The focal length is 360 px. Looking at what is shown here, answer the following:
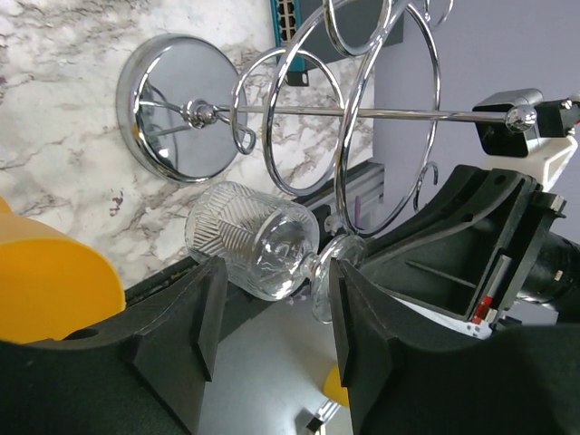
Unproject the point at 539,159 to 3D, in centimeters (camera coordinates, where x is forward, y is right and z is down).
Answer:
(23.5, 16.5, -4.1)

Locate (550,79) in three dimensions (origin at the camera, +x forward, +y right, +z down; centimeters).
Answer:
(53.1, 39.0, -21.6)

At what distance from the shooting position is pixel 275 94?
7.40 inches

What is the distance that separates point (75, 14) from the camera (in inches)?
10.94

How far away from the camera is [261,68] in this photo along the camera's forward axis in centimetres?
44.1

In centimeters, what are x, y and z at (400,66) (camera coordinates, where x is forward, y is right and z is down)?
(65.3, 19.8, -28.7)

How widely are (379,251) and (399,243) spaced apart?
0.045ft

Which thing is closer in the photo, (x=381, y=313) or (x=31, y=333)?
(x=381, y=313)

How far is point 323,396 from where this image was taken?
80.7 cm

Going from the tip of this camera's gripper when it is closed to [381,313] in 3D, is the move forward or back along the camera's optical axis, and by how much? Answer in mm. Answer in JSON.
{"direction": "back", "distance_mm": 61}

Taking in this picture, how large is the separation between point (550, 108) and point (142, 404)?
0.27 metres

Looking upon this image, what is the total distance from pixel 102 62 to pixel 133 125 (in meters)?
0.06

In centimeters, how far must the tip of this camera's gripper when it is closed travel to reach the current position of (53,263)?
10.5

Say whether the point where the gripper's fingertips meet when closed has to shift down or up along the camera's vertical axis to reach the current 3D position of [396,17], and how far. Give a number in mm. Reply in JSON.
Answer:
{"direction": "up", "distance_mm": 110}

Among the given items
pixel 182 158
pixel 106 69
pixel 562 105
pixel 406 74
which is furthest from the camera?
pixel 406 74

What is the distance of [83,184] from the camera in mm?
312

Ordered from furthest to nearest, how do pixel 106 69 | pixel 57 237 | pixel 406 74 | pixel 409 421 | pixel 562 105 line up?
pixel 406 74, pixel 106 69, pixel 562 105, pixel 57 237, pixel 409 421

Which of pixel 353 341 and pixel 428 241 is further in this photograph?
pixel 428 241

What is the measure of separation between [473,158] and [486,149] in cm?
42.1

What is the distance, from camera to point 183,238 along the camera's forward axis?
411 millimetres

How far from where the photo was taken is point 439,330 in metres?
0.07

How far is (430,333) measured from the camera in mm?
72

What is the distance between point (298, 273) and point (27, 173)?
230mm

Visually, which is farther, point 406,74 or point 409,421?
point 406,74

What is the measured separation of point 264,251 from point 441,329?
14.8cm

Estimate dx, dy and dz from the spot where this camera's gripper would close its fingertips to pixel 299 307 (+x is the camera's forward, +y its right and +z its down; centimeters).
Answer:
(48.8, 1.8, 13.5)

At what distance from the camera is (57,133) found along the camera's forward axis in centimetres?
28.7
